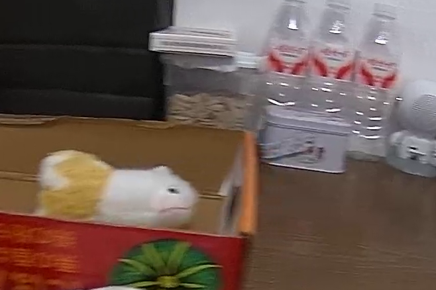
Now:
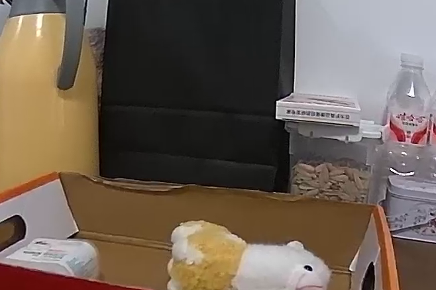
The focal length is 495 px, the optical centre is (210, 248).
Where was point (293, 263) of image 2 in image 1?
[158, 187]
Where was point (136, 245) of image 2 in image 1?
[13, 179]
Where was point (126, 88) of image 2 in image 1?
[7, 26]
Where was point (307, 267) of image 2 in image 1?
[172, 189]
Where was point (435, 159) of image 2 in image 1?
[315, 90]
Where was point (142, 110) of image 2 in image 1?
[22, 47]
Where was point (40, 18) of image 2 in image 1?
out of view
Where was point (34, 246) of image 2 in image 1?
out of view
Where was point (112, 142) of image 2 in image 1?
out of view
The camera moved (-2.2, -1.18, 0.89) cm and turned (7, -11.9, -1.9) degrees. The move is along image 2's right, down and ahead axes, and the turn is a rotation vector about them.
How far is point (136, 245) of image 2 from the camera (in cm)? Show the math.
In image 1: (13, 179)
Lens distortion: too large to triangulate
Estimated depth: about 50.5 cm
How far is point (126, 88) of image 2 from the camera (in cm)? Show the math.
In image 1: (7, 26)
Lens distortion: too large to triangulate
Estimated depth: about 65.2 cm
